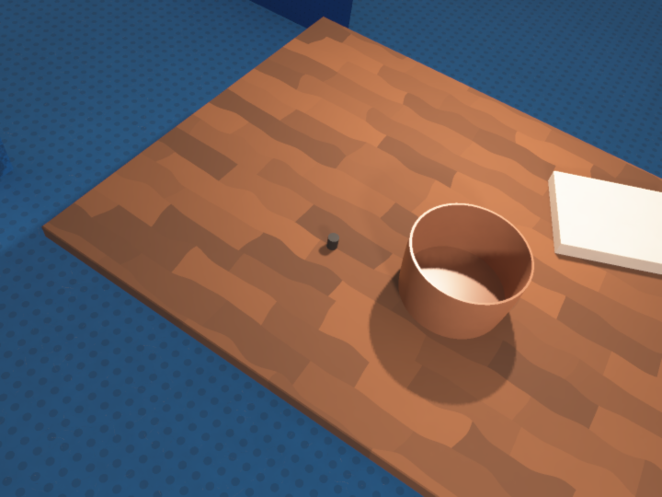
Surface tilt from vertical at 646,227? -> Approximately 90 degrees.
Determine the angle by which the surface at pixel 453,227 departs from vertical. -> Approximately 3 degrees.
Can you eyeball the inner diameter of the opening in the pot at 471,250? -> Approximately 0.193m.
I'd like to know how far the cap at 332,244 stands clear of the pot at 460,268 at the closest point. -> Approximately 0.116m.
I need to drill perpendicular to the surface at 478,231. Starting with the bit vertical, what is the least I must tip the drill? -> Approximately 87 degrees.
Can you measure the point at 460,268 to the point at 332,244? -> Approximately 0.229m.
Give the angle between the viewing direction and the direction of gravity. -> Approximately 38 degrees.
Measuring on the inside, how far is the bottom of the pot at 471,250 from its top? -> Approximately 0.107m.
